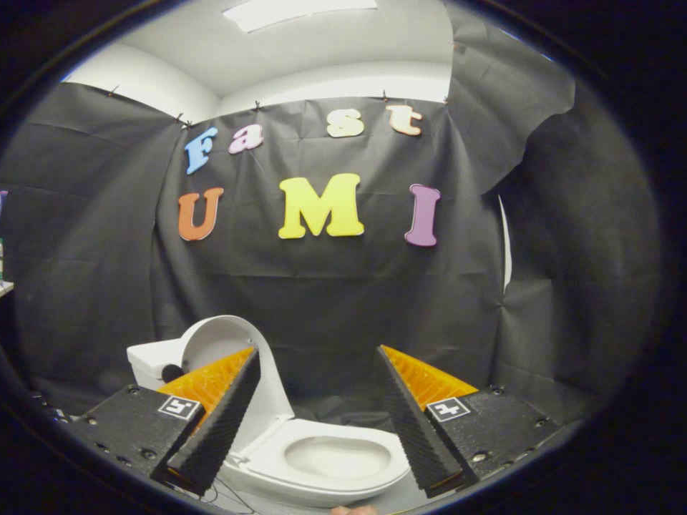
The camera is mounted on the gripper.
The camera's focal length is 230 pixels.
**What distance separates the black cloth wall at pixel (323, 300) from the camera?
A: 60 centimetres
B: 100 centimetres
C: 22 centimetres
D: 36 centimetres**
B: 100 centimetres

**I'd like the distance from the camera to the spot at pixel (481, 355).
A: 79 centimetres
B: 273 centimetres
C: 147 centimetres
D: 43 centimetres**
A: 79 centimetres

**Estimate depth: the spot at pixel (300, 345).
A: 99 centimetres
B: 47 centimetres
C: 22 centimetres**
A: 99 centimetres

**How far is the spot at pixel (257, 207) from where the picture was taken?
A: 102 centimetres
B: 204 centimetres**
A: 102 centimetres

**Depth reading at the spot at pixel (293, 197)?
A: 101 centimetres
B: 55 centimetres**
A: 101 centimetres

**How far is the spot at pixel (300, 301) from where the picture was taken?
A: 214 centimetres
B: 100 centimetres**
B: 100 centimetres

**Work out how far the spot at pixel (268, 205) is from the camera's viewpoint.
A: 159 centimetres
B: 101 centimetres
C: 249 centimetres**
B: 101 centimetres

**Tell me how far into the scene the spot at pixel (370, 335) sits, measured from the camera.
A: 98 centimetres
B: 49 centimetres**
A: 98 centimetres

